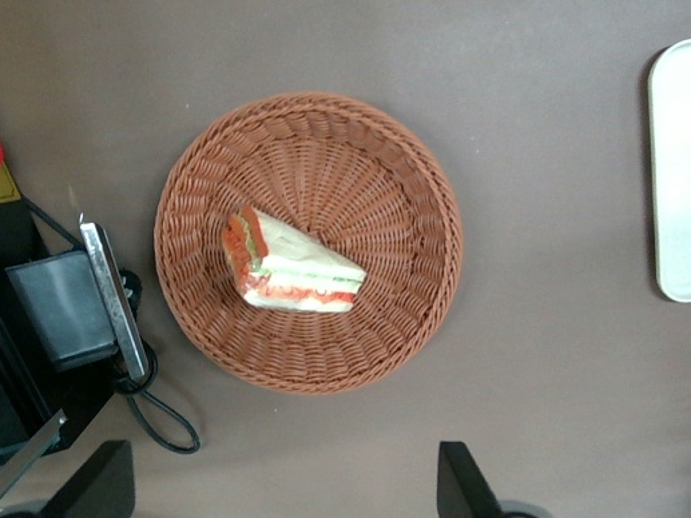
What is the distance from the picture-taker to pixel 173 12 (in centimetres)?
49.6

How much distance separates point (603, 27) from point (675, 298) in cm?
29.4

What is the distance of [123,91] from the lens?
509mm

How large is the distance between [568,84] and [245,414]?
0.492 m

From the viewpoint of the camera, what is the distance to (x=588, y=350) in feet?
1.928

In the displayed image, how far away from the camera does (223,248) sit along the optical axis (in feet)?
1.635

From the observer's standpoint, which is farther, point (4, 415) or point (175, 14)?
point (175, 14)

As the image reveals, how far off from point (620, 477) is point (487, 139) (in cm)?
44.1

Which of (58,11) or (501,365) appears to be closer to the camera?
(58,11)

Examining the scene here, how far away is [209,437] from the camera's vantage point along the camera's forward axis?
0.596m

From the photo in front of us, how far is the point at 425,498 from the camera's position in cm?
62.3

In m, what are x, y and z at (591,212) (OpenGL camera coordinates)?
(0.258, 0.048, -0.553)

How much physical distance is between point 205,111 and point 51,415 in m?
0.321

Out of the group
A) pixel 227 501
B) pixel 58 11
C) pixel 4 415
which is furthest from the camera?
pixel 227 501

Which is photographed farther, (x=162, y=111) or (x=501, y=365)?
(x=501, y=365)

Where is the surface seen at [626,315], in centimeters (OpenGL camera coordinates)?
(31.1, -6.4, -58.0)

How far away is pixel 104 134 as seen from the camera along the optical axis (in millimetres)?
517

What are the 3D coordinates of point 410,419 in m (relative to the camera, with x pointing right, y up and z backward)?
(0.076, -0.188, -0.599)

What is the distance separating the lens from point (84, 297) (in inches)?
19.42

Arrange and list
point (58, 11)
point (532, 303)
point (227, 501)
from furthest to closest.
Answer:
1. point (227, 501)
2. point (532, 303)
3. point (58, 11)

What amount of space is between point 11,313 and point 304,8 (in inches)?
15.32

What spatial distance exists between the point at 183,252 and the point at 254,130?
0.140 metres

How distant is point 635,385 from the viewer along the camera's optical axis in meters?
0.599
